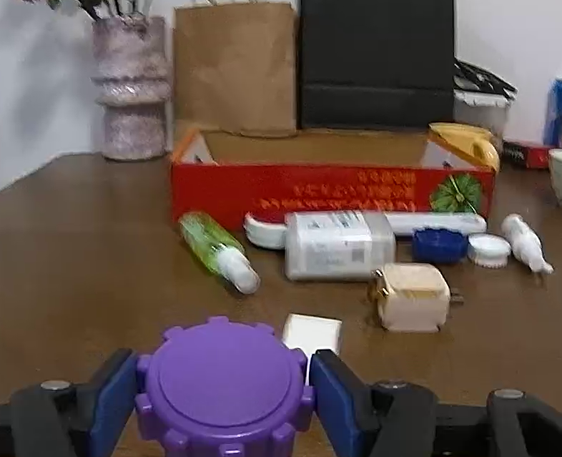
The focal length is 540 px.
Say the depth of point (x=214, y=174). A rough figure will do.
About 0.48 m
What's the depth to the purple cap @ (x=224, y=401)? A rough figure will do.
About 0.13 m
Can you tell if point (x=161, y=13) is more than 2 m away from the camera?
No
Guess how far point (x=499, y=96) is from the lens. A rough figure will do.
About 0.82 m
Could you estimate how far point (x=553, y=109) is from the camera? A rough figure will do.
About 0.92 m
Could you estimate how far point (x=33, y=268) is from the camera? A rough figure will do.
About 0.42 m
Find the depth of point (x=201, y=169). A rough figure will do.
About 0.48 m
